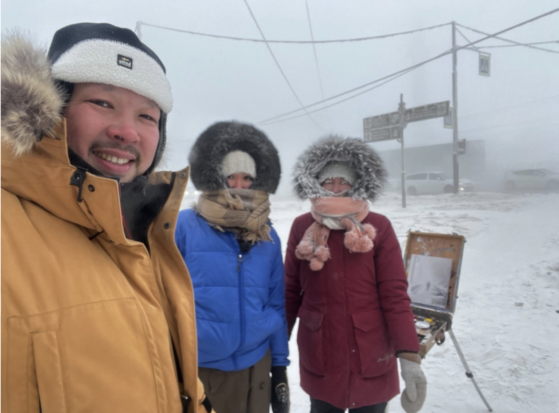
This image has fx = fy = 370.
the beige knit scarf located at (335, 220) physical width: 0.26 m
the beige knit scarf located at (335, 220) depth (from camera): 1.48 m
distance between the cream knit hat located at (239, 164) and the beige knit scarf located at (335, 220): 0.47 m
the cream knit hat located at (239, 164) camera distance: 1.56 m
